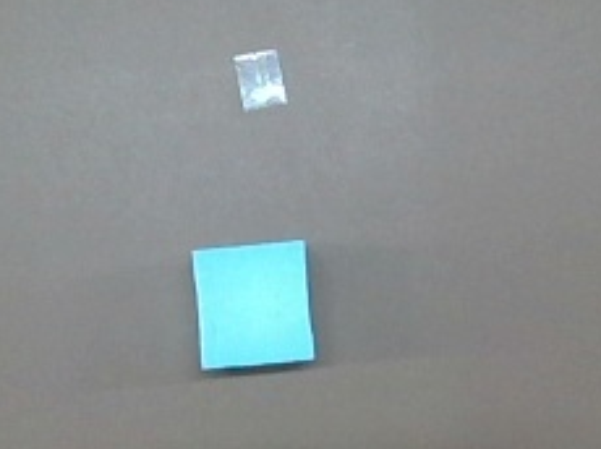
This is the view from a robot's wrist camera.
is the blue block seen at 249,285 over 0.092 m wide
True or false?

false

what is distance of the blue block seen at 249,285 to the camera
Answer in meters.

0.560 m

